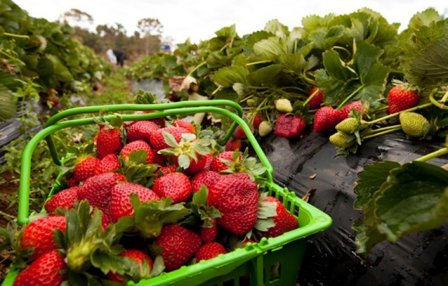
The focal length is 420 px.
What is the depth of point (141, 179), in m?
0.288
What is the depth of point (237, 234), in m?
0.279
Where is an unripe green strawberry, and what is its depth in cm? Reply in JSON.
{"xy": [414, 124], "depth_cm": 30.7}
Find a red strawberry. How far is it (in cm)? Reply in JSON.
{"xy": [234, 202], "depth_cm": 27.0}
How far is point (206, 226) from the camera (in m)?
0.268
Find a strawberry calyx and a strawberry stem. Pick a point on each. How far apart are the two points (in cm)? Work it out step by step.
Strawberry calyx: at (186, 148), depth ≈ 30.1 cm
Strawberry stem: at (399, 112), depth ≈ 32.3 cm
Difference in the image plane ≈ 16.5 cm
Depth difference = 32.3 − 30.1 = 2.2 cm
Distance = √(difference in the image plane² + depth difference²) = √(16.5² + 2.2²) = 16.6 cm
